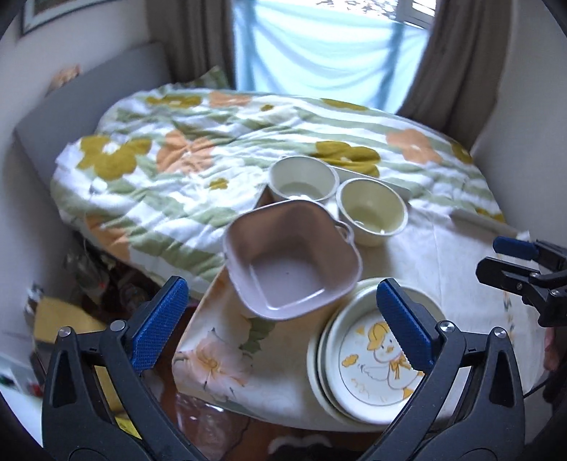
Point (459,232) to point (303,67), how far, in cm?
Approx. 122.8 cm.
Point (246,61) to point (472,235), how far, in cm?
Approx. 144.0 cm.
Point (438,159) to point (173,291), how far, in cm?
Approx. 110.4 cm.
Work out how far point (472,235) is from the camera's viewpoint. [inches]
Approx. 13.6 in.
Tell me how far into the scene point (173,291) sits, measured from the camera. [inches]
Approx. 3.5 in.
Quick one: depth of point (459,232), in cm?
Approx. 35.1 cm.
